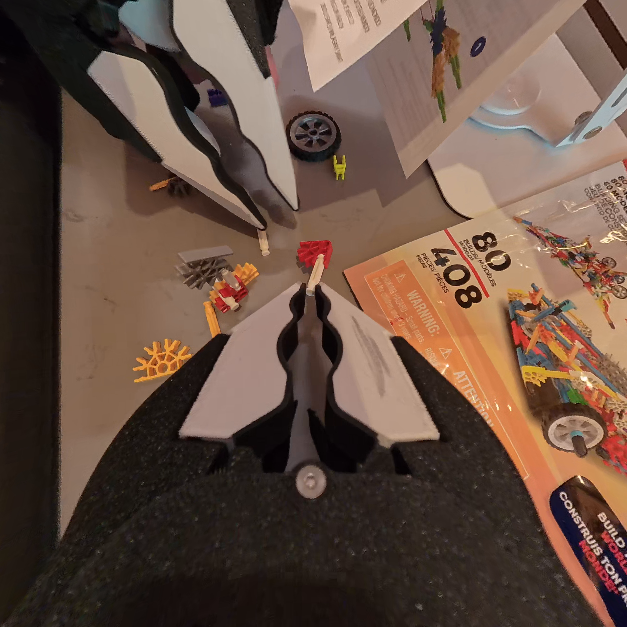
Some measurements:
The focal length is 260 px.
the red fan-shaped connector at <314, 254> range from camera: 176 mm
true distance the short white rod at <315, 276> to the grey bench at <101, 271>: 161 mm
camera-nearest of the grey bench at <101, 271> and the point at <467, 452>: the point at <467, 452>
the point at <67, 408> observed depth: 170 mm
dist the red fan-shaped connector at <314, 254> to the point at <328, 442>: 122 mm
